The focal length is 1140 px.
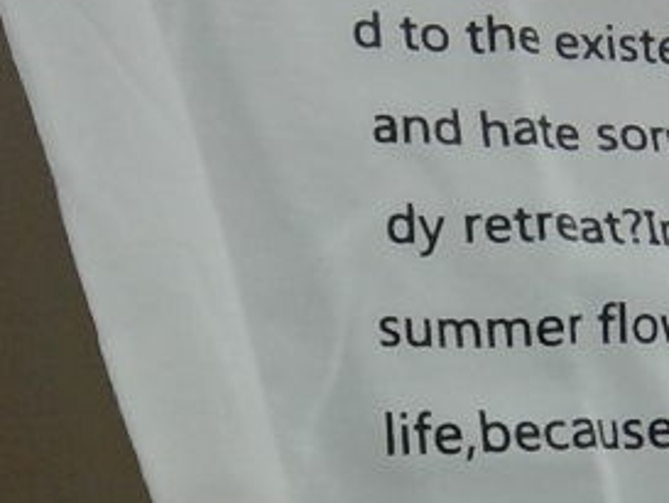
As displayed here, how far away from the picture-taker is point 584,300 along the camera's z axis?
24.6 cm

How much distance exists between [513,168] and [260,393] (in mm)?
77

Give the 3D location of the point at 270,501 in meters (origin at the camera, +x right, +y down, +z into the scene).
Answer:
(-0.011, 0.042, 0.187)

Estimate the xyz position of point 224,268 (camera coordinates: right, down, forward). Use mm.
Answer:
(-22, 3, 224)

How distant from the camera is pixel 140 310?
0.202m

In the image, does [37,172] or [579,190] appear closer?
[37,172]

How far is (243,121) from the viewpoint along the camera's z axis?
241 millimetres

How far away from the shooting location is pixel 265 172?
0.783 ft

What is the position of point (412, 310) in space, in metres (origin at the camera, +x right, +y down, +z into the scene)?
(0.016, 0.012, 0.237)

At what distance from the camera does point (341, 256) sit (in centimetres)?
23.7

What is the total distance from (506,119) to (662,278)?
0.049 m

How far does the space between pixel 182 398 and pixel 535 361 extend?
0.083 m

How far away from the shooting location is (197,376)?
0.197 m

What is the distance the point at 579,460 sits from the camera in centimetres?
23.4

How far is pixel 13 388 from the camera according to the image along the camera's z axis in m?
0.212

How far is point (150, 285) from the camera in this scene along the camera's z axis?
204 millimetres

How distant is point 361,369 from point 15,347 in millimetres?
68

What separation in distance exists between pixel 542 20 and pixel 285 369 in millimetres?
103

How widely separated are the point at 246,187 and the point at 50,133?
0.042 meters

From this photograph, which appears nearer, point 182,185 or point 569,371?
point 182,185

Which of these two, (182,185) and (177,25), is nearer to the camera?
(182,185)
